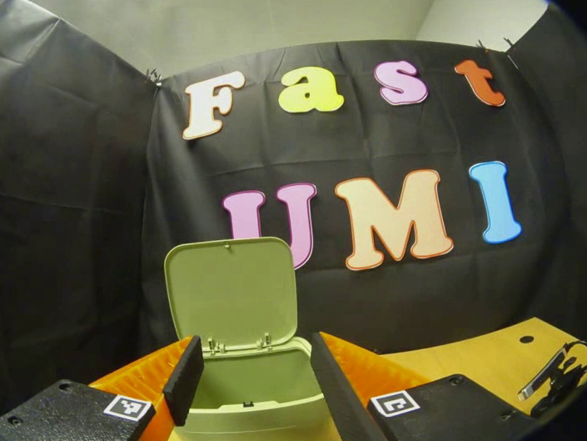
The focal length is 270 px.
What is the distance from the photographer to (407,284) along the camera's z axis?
2.394ft

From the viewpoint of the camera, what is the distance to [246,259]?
0.369 meters

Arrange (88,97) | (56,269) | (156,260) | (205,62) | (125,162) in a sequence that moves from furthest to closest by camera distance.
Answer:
(205,62) > (156,260) > (125,162) > (88,97) > (56,269)

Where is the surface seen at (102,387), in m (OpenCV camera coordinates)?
(-0.074, 0.079, 0.065)

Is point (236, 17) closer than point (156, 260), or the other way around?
point (156, 260)

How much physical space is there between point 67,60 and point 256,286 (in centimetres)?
89.3

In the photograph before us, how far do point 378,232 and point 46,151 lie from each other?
3.123 feet

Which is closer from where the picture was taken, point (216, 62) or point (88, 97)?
point (88, 97)

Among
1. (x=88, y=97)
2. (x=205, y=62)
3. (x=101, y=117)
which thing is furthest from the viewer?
(x=205, y=62)

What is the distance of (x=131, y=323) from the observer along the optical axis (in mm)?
706

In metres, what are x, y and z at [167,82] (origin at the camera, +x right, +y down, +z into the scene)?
(-0.549, -0.724, 0.948)

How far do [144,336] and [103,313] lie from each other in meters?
0.239

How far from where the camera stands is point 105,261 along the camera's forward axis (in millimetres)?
632

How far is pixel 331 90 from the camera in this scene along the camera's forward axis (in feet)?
2.695

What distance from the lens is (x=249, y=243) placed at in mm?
370

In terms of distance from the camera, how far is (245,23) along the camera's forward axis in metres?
1.078

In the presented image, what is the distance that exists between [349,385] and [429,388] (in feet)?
0.113

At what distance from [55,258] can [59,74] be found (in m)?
0.593

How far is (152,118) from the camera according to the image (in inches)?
36.61

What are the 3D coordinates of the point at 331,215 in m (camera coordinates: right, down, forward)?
(0.115, -0.016, 0.783)

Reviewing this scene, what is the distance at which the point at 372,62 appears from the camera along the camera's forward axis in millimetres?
796

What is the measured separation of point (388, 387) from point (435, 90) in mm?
1027

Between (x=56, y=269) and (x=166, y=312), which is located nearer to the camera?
(x=56, y=269)
